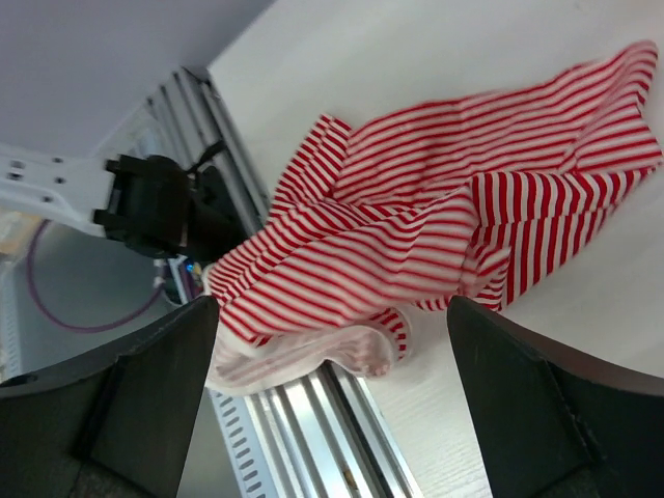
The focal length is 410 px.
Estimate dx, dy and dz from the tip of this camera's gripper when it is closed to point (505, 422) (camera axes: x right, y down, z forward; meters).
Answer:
(0.044, 0.023, -0.048)

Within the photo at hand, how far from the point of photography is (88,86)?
57.9cm

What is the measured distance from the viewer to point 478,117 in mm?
367

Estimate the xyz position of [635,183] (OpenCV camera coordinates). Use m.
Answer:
(0.212, -0.050, 0.285)

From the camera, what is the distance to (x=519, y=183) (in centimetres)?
28.6

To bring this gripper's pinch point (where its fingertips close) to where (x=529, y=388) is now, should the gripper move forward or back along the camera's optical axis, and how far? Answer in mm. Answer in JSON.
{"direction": "back", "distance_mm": 61}

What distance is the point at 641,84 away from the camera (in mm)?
292

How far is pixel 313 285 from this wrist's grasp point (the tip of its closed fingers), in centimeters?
16.2

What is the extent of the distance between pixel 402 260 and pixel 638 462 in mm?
233

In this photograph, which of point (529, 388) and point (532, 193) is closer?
point (529, 388)

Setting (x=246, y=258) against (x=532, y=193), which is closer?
(x=532, y=193)

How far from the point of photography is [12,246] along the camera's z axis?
702 mm

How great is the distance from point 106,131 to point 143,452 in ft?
2.251

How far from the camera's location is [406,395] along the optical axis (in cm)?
34.3

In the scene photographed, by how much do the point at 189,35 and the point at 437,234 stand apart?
514mm

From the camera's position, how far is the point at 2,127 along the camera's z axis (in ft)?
1.869

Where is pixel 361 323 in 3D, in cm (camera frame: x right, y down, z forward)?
(2.0, 5.4, 31.3)

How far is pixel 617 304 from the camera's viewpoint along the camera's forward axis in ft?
0.948

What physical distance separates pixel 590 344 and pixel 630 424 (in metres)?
0.275

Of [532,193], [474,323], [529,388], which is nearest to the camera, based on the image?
[529,388]

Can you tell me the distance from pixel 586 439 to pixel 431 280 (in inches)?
8.53

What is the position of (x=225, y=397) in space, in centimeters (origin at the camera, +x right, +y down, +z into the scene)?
(-11.7, 15.3, 42.9)

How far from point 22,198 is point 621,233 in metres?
0.470

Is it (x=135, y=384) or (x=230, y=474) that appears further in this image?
(x=230, y=474)

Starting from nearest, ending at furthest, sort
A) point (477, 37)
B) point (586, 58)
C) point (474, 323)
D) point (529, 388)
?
point (529, 388) → point (474, 323) → point (586, 58) → point (477, 37)

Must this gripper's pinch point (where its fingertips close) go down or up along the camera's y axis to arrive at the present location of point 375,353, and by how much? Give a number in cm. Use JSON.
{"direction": "down", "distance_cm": 5.9}

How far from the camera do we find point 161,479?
0.336 ft
